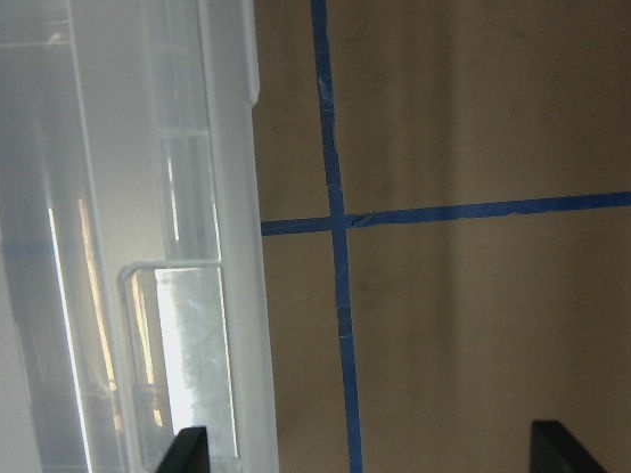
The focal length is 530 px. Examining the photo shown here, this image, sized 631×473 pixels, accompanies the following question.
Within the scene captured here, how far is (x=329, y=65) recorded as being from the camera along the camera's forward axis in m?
0.349

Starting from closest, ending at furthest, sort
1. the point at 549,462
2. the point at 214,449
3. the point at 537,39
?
the point at 549,462 → the point at 214,449 → the point at 537,39

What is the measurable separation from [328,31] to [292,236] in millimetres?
138

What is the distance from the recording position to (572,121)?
35.2 cm

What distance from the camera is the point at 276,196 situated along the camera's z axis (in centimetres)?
36.7

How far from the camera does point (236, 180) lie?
193 millimetres

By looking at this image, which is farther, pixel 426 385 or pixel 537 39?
pixel 426 385

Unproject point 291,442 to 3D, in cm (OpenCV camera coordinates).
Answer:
(-1.9, 15.8, 40.4)

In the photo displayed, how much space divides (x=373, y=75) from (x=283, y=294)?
16.3 centimetres

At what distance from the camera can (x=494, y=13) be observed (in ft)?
1.116

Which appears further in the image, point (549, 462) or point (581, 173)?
point (581, 173)

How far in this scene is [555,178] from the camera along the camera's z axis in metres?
0.360

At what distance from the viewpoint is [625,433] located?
1.301 feet

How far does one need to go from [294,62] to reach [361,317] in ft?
0.598

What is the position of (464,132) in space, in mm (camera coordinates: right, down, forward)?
(100, -70, 355)

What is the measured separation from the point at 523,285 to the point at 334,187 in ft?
0.500

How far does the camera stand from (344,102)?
0.353 m

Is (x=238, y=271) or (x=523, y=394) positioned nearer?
(x=238, y=271)

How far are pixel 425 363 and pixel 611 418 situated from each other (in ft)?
0.493

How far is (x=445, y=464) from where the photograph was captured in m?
0.405

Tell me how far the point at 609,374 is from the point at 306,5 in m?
0.339

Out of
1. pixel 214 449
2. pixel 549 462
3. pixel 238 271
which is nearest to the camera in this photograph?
pixel 549 462

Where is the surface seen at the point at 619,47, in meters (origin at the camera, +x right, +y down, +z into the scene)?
(0.198, -0.123, 0.342)
